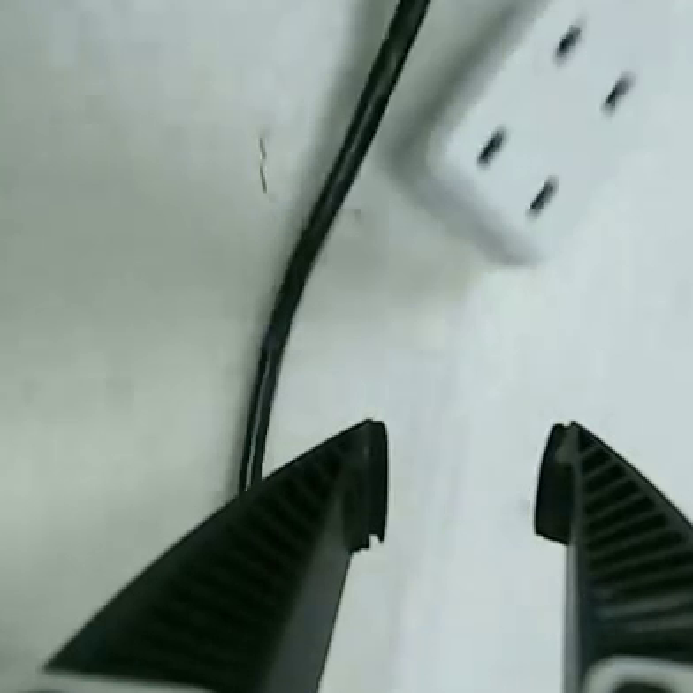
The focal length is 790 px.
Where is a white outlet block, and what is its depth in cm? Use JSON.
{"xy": [520, 151], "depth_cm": 12.9}
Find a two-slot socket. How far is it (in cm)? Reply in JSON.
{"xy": [564, 50], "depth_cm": 13.0}
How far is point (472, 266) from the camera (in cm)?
16.1
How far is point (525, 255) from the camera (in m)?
0.134
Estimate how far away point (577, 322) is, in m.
0.168
